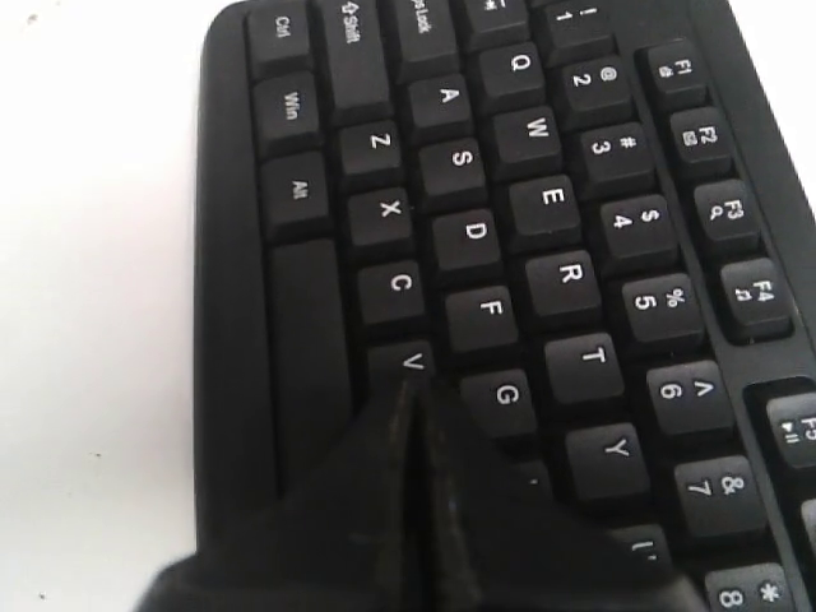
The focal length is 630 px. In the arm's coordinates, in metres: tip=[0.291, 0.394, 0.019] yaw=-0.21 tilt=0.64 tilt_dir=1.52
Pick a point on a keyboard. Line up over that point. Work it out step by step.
Keyboard: at (533, 203)
Spot straight below the gripper: (419, 457)
Gap right in the image ≈ 0.025 m
Gap up in the image ≈ 0.056 m
Image right, in the arm's axes = (cos(yaw), sin(yaw)) = (cos(-0.21), sin(-0.21)) = (0.978, -0.208)
Image up, in the arm's axes = (-sin(yaw), cos(yaw)) = (0.208, 0.978)
Move = gap right × image right + gap up × image up = 0.025 × (0.978, -0.208) + 0.056 × (0.208, 0.978) = (0.036, 0.050) m
Target = tip + move = (0.291, 0.394) + (0.036, 0.050) = (0.327, 0.444) m
Length of the move = √(0.036² + 0.050²) = 0.062 m
Already lined up (within 0.02 m)? 0.062 ≥ 0.02, so no
